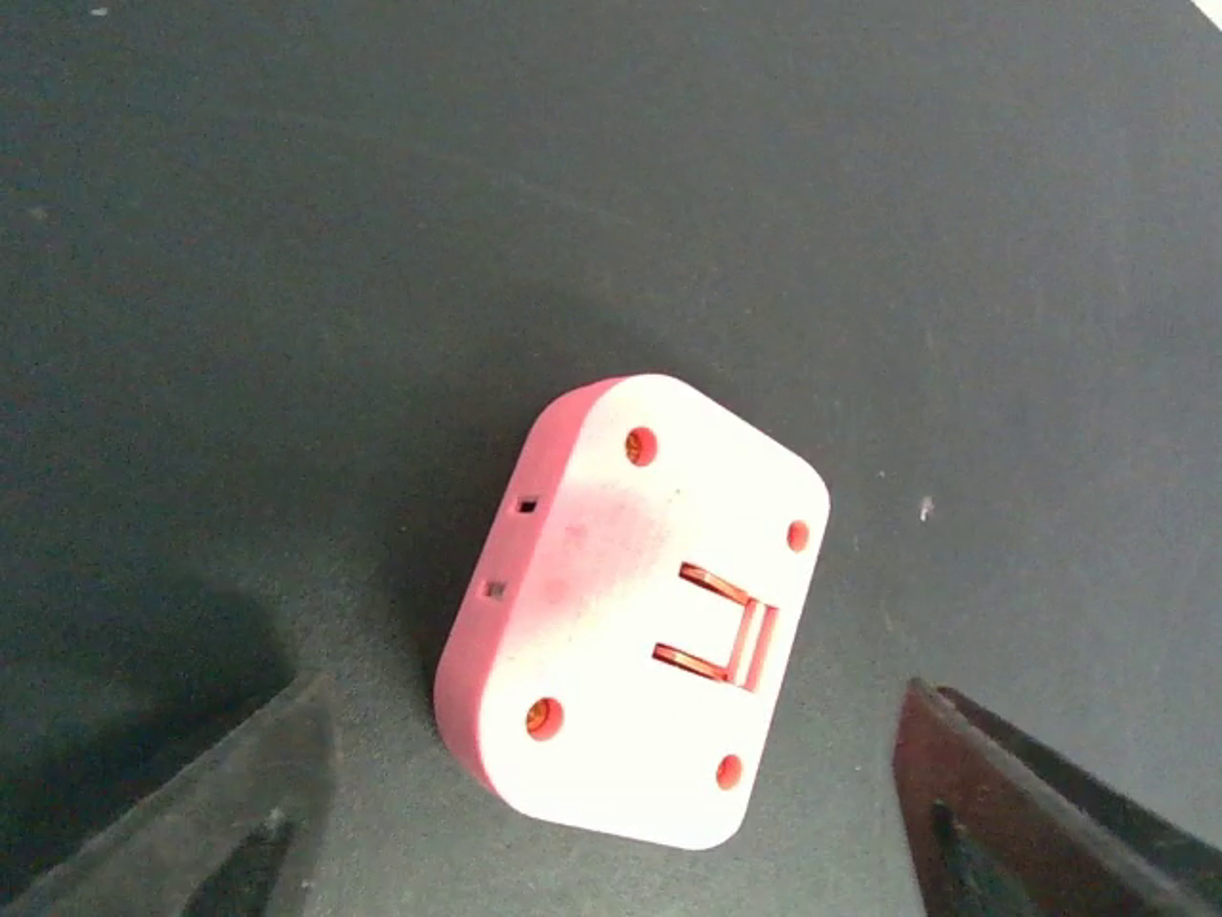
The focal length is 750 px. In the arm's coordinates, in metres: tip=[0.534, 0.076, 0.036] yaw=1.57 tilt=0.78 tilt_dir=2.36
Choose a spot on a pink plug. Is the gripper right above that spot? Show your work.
Pink plug: at (617, 654)
Spot straight below the gripper: (583, 709)
Offset right in the picture ≈ 0.005 m
Offset up in the picture ≈ 0.007 m
Picture right, in the arm's axes = (cos(yaw), sin(yaw)) = (cos(1.57), sin(1.57)) = (0.001, 1.000)
Picture up, in the arm's axes = (-sin(yaw), cos(yaw)) = (-1.000, 0.001)
Move = offset right × picture right + offset up × picture up = 0.005 × (0.001, 1.000) + 0.007 × (-1.000, 0.001) = (-0.007, 0.005) m
Target = tip + move = (0.534, 0.076) + (-0.007, 0.005) = (0.527, 0.081) m
Distance to move = √((-0.007)² + 0.005²) = 0.009 m
Lined up (within 0.02 m)? 0.009 < 0.02, so yes
